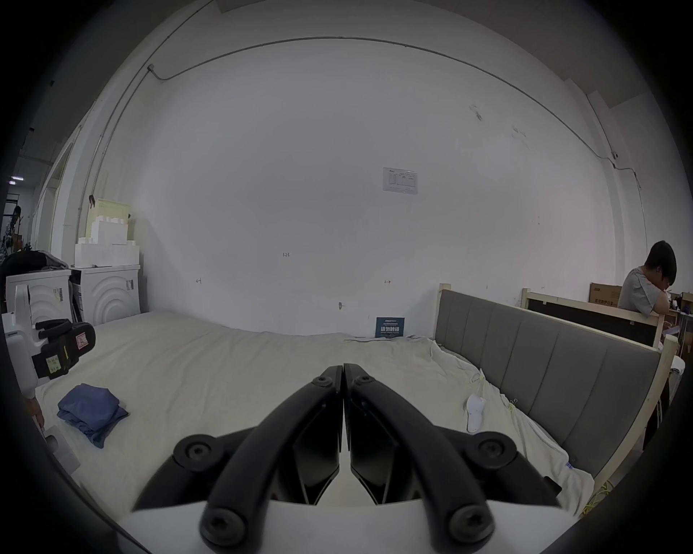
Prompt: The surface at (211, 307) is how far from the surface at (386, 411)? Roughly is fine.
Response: roughly 148 cm

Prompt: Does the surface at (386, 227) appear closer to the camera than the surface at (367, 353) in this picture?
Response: no

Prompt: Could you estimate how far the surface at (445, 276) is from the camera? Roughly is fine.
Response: roughly 122 cm

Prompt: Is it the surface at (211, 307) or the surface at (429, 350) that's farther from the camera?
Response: the surface at (211, 307)

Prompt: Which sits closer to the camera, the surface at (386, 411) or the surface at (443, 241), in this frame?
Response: the surface at (386, 411)

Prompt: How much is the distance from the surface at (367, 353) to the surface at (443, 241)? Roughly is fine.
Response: roughly 83 cm

